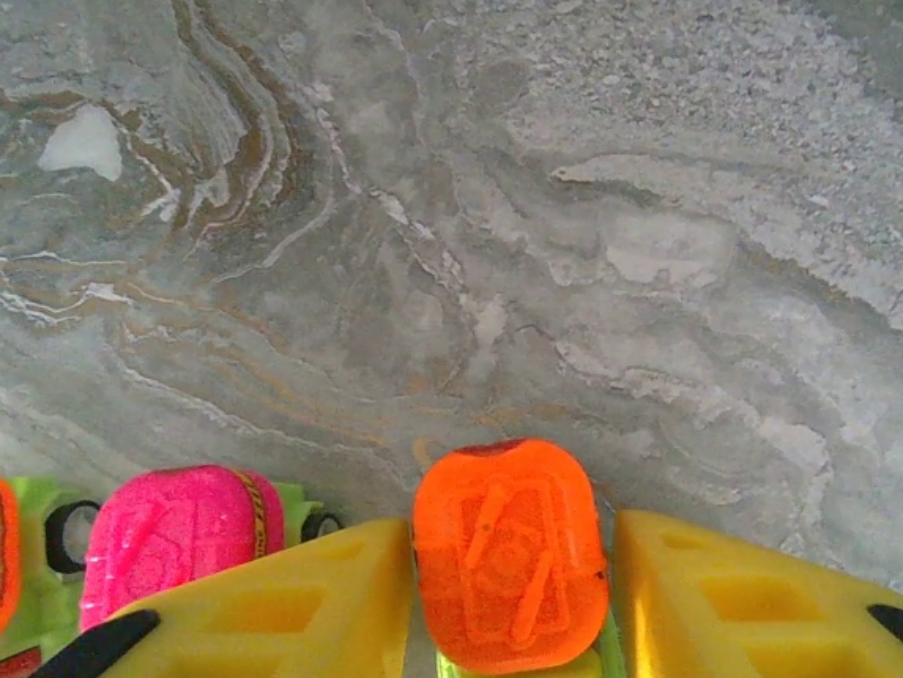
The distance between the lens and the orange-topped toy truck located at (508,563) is 78 mm.
